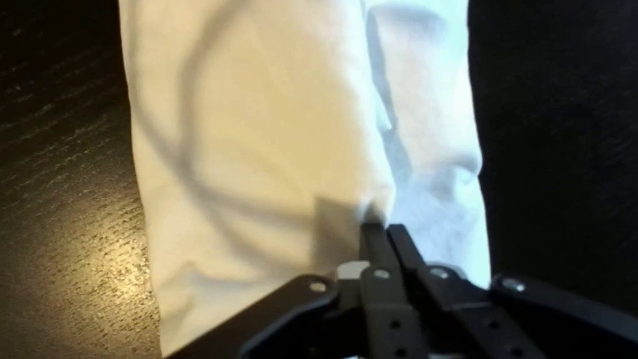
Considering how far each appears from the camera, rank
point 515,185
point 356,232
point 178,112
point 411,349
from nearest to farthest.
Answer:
point 411,349
point 356,232
point 178,112
point 515,185

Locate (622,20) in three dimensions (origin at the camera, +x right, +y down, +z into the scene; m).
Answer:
(0.147, -0.077, 0.231)

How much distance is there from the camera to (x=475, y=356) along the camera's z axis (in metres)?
0.092

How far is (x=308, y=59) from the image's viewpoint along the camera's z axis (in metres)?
0.173

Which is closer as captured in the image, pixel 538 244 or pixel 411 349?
pixel 411 349

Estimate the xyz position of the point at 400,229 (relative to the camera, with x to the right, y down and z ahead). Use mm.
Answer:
(28, 17, 159)

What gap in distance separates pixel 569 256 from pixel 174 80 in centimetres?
21.0

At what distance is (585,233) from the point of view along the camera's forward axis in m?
0.238

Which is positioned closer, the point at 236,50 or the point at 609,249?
the point at 236,50

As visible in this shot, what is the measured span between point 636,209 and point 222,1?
22.4 cm

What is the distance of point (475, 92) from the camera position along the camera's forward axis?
23.0 cm

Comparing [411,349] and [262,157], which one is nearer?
[411,349]

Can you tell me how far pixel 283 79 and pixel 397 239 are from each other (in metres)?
0.076

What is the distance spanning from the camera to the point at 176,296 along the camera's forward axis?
19.2 cm

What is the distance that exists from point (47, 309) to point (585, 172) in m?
0.280

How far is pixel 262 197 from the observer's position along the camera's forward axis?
183mm

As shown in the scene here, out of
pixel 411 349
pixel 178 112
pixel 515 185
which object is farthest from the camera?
pixel 515 185

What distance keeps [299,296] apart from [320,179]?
0.215ft

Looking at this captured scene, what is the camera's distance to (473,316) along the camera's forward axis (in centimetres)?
10.0

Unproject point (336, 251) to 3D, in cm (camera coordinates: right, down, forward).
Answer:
(0.6, 2.7, 17.3)

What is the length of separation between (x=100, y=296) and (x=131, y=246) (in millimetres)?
30

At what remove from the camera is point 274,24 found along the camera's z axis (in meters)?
0.176

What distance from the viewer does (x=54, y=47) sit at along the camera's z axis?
21.7 cm
